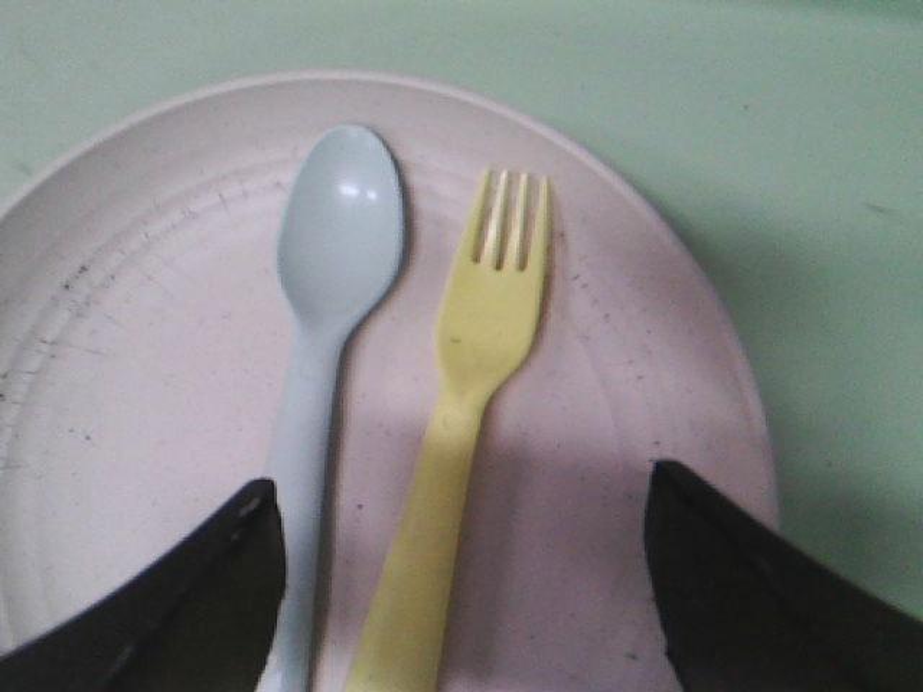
[request] Tell me the gap between the fingertips and the plate at (x=146, y=361). (in meters) Round it.
[reply] 0.11 meters
[request] Tell me the gap between the fingertips and the fork at (x=483, y=333). (in meters) Round it.
[reply] 0.07 meters
[request] Tell me the gap between the fingertips and the spoon at (x=332, y=245). (in meters) Round it.
[reply] 0.09 meters
